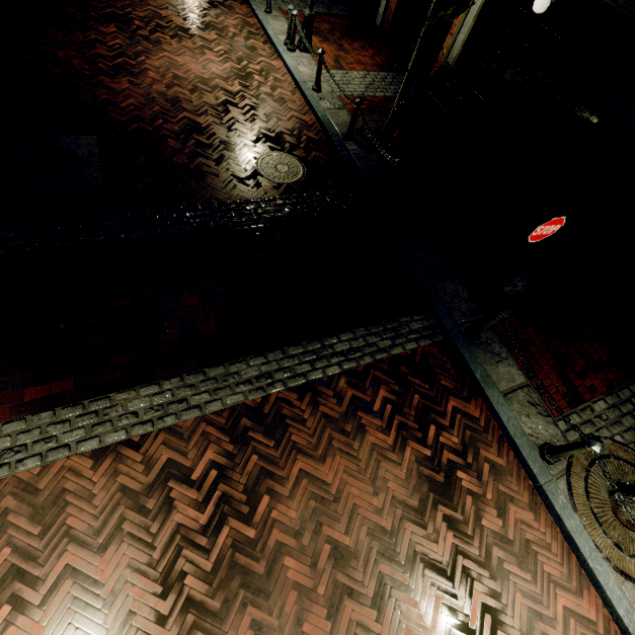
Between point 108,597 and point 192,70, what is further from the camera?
point 192,70

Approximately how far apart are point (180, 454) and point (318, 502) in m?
1.77

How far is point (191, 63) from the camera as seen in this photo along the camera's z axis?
8.16m

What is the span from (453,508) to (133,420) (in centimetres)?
421

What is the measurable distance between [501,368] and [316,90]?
7906 mm

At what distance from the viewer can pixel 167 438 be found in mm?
3939

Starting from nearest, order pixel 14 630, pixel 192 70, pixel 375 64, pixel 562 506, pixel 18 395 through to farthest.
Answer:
pixel 14 630 → pixel 18 395 → pixel 562 506 → pixel 192 70 → pixel 375 64

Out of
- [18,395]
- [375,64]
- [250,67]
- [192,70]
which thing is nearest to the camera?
[18,395]

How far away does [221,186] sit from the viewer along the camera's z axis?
624 cm

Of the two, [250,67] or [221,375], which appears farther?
[250,67]

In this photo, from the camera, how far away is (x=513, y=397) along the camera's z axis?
5.06m

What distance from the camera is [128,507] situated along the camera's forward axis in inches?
139

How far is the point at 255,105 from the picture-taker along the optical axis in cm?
781

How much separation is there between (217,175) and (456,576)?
24.1ft

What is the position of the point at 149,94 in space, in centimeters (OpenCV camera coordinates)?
(-372, -492, 720)

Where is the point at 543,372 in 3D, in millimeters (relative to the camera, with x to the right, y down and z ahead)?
(3789, 924, 5447)

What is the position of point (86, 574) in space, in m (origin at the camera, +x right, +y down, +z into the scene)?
(-2.30, 2.57, 3.20)

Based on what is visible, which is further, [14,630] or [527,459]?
[527,459]

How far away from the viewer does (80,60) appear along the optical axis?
24.0 feet

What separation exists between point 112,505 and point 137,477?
1.09 feet

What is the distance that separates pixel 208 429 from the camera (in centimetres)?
407

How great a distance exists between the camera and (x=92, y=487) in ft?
11.6

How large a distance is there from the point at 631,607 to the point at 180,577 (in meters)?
5.31
